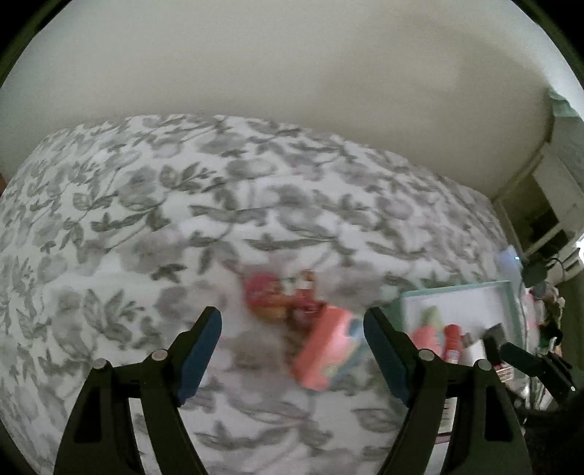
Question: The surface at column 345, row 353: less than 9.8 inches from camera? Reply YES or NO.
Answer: YES

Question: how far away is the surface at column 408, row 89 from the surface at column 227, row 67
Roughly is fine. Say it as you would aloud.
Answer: thirteen inches

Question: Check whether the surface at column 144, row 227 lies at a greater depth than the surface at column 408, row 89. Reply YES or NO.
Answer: NO

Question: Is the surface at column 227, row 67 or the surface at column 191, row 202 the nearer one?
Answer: the surface at column 191, row 202

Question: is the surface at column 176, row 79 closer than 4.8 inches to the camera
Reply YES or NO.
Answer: NO

